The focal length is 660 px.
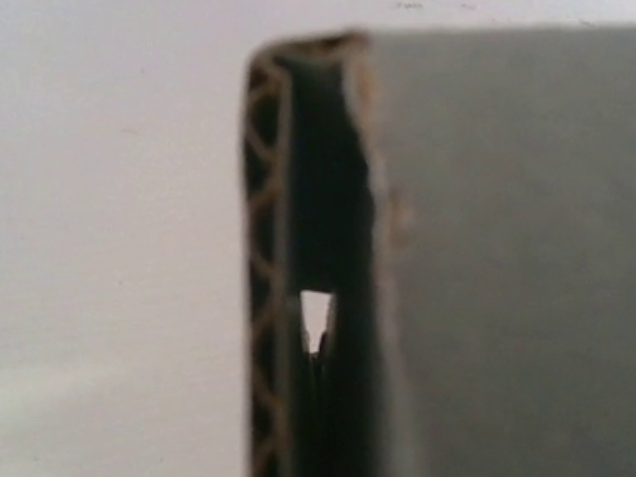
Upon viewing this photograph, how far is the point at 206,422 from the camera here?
0.192m

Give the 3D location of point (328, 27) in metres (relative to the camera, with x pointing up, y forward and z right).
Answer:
(0.087, 0.281, 0.005)

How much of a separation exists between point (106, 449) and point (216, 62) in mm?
141

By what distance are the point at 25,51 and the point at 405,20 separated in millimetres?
169

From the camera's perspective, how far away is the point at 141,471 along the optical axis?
178 mm

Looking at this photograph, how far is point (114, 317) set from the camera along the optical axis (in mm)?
191

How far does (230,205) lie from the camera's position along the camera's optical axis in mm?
224

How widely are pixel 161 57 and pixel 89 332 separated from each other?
10.2 centimetres

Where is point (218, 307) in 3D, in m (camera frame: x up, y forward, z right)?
(-0.022, 0.208, -0.032)

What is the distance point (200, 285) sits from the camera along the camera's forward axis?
8.18 inches

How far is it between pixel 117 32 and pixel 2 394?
127mm

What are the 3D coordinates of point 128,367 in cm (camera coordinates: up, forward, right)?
(-3.7, 18.7, -5.5)

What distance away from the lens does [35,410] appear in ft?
0.560

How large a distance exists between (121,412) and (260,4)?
168mm

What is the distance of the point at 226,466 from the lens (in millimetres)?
190

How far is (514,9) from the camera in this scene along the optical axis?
356 millimetres

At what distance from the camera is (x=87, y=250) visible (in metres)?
0.194

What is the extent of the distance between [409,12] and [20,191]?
197mm
